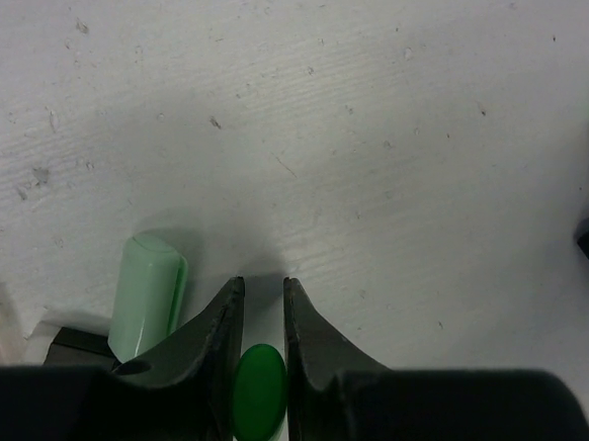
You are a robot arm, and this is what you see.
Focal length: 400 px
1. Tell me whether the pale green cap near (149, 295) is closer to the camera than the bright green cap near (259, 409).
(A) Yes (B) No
(B)
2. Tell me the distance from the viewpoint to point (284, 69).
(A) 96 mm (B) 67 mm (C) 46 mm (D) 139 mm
(D)
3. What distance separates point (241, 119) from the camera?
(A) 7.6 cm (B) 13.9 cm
(B)
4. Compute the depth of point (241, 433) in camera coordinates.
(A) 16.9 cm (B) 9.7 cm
(B)
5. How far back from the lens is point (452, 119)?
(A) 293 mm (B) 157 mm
(B)
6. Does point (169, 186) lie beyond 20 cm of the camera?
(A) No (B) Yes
(A)
